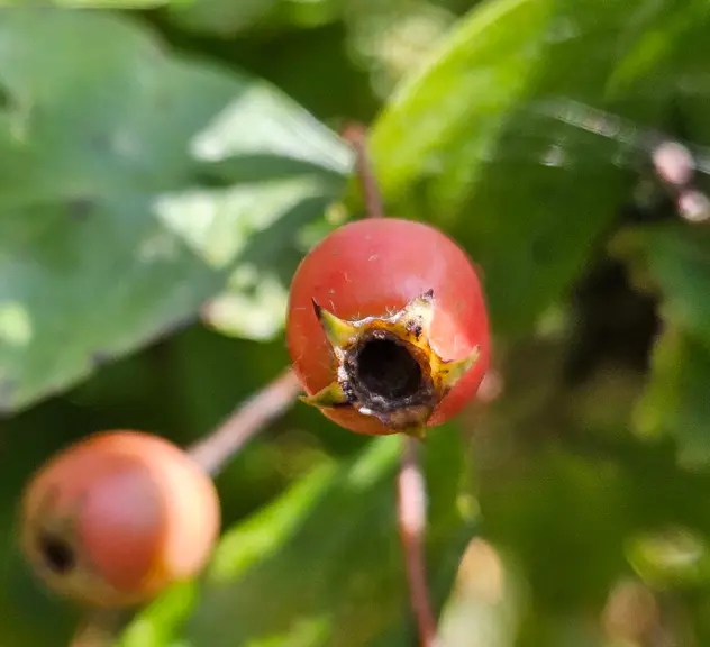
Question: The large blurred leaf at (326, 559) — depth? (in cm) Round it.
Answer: 7 cm

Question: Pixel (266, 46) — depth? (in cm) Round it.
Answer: 9 cm

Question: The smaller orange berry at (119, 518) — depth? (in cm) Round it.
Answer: 7 cm

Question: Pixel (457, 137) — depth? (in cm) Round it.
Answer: 7 cm

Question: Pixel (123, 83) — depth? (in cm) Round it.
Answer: 8 cm

